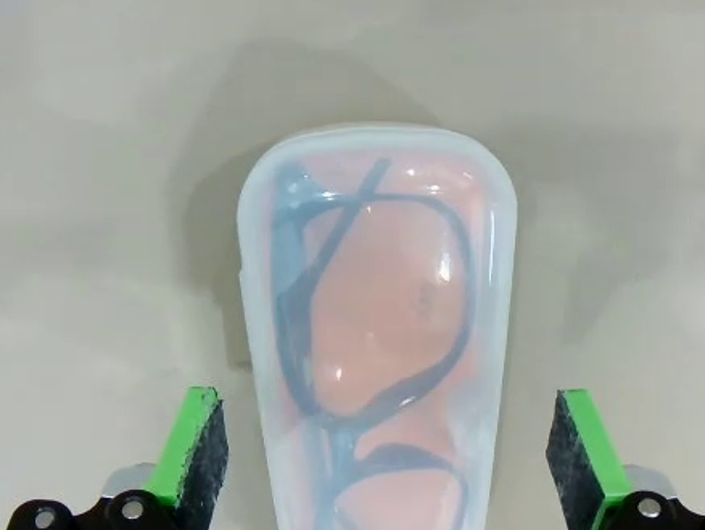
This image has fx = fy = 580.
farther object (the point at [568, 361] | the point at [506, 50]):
point at [568, 361]
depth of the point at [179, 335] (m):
0.161
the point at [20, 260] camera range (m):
0.152
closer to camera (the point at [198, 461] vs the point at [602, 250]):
point at [198, 461]
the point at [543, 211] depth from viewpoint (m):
0.149
